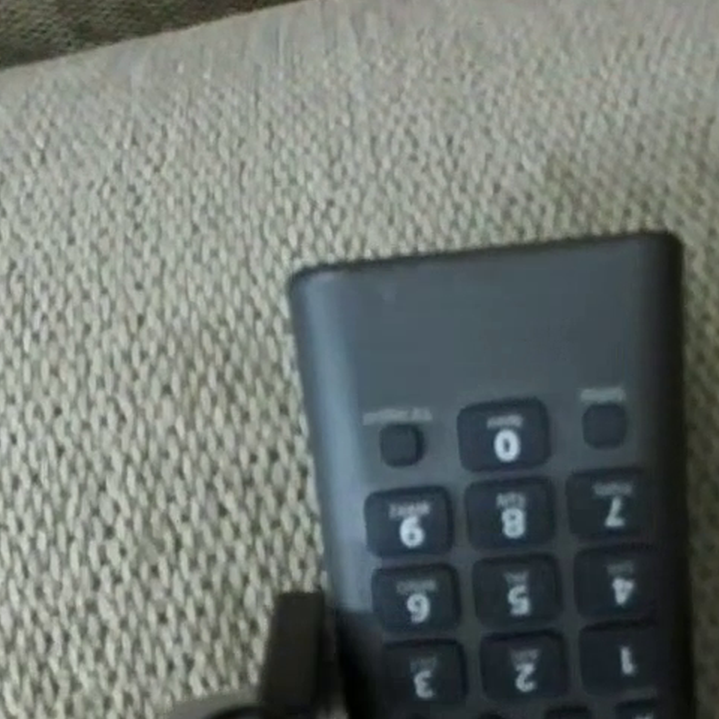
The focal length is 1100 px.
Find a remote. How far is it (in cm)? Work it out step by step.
Pixel: (487, 357)
Opposite edges: (327, 590), (686, 555)
Apparent size = sqrt((686 - 327)^2 + (590 - 555)^2) = 361 px
Real size: about 4.5 cm
Depth = focal length * real size / apparent size = 1100 * 4.5 / 361 = 13.7 cm
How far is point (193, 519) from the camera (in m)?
0.16
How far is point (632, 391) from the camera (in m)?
0.13
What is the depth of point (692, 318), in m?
0.17
